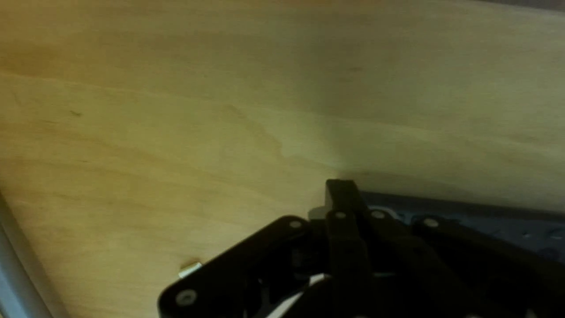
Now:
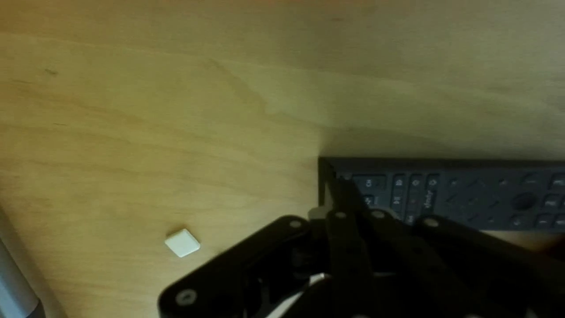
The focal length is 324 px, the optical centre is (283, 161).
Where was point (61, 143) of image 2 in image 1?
[83, 178]
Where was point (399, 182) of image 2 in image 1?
hidden
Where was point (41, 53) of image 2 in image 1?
[67, 96]
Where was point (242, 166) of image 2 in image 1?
[257, 205]
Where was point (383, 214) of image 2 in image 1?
on the gripper
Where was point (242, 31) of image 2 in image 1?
[260, 78]
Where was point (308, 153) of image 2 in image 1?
[323, 194]
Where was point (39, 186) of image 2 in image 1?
[61, 217]
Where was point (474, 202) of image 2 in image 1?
hidden
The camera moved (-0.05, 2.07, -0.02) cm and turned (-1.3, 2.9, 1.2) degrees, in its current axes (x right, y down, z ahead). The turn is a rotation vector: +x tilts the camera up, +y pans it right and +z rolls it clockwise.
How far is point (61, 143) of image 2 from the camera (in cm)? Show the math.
In image 1: (83, 178)
Lens distortion: small
Corrected for the turn = (83, 178) rotated by (1.3, -2.9, -1.2) degrees = (60, 176)
Disparity in y = 176 − 143 = 33 px
Pixels from centre = 176 − 161 = 15 px
Depth = (focal length × move down − pixels from centre × move ahead) / disparity = (324 × 2.07 − 15 × (-0.02)) / 33 = (670.68 − (-0.3)) / 33 = 670.98 / 33 = 20.3 cm
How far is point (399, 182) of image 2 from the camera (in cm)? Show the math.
In image 1: hidden, so can't triangulate
Depth ≈ 17.9 cm
